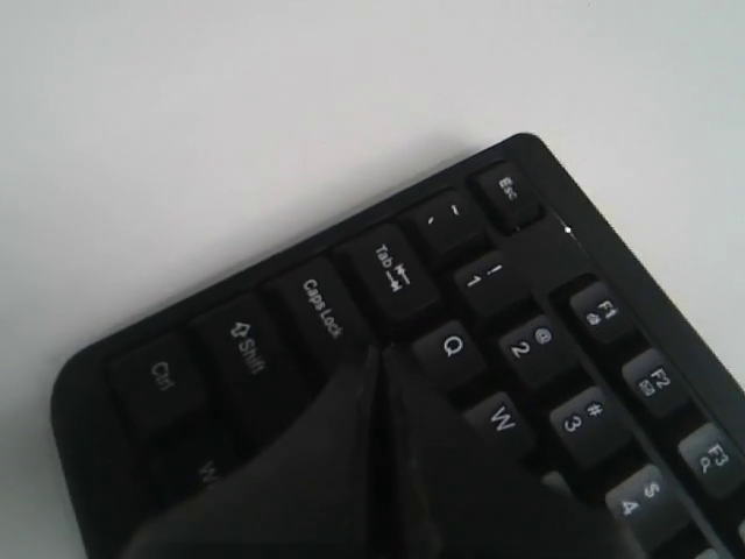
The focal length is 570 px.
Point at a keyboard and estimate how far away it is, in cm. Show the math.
Position in the image: (487, 268)
Endpoints: (90, 346), (706, 346)
Apparent size = 706 − 90 = 616 px
Actual size ≈ 14.4 cm
Distance = focal length × actual size / apparent size = 570 × 14.4 / 616 = 13.3 cm
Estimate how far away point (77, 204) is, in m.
0.158
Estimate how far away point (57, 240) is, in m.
0.154
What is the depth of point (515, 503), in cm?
6.1
